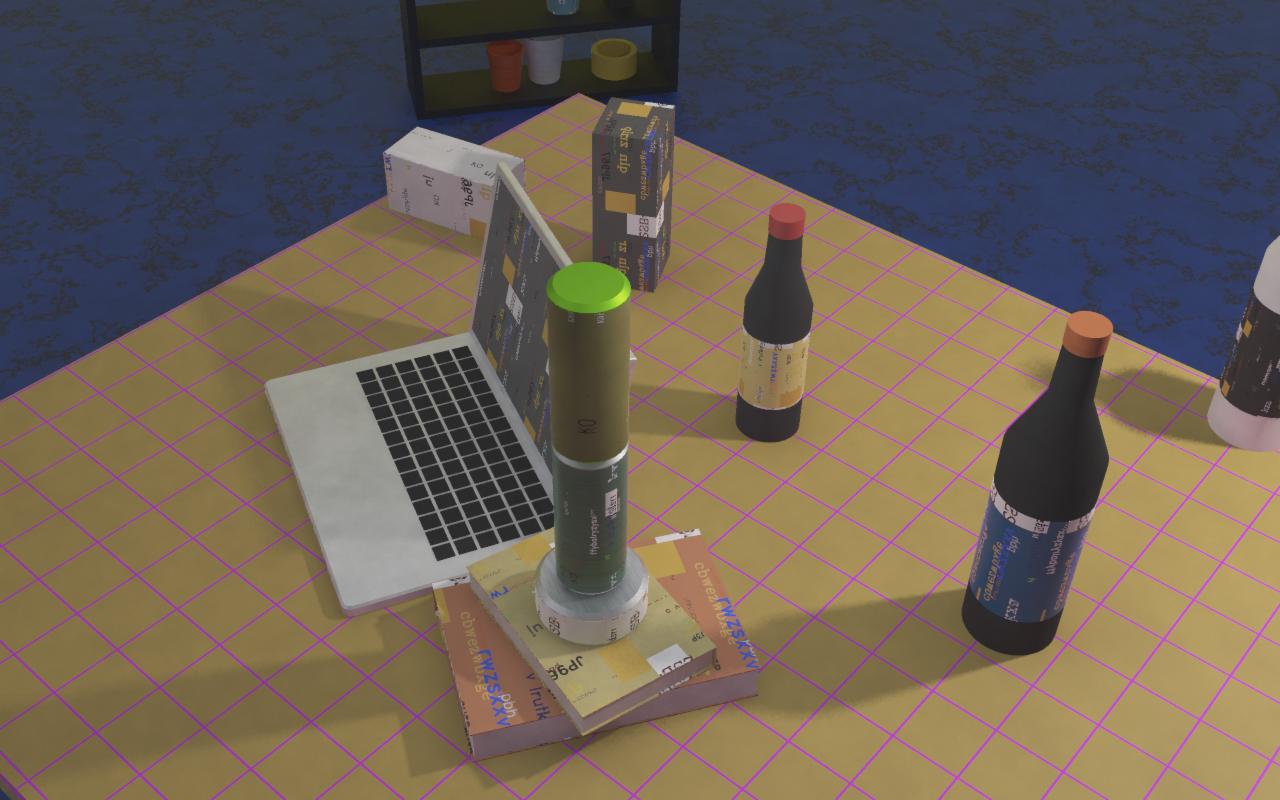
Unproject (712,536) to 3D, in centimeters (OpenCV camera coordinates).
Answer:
(6.2, 11.7, 123.2)

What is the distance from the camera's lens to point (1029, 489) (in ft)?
3.380

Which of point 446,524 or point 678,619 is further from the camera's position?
point 446,524

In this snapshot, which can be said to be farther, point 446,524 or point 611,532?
point 446,524

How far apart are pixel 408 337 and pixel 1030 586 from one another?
0.662 meters

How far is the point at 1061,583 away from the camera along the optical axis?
1091 millimetres

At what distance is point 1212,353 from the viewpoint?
240.3 cm

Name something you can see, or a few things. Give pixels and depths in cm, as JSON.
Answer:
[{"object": "box", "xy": [445, 179], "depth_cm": 153.9}]

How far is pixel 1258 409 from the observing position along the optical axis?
4.253 feet

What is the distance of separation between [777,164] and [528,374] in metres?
1.654

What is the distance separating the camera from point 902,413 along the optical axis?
135.8 cm

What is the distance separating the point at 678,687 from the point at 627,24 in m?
2.099

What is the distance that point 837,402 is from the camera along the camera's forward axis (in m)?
1.369

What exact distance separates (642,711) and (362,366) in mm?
483

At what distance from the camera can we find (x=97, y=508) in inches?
49.07

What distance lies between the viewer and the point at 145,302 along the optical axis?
2464 mm

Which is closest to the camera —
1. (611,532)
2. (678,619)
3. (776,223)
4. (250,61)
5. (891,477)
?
(611,532)

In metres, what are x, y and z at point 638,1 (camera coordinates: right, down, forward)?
(-0.003, -0.826, 2.984)
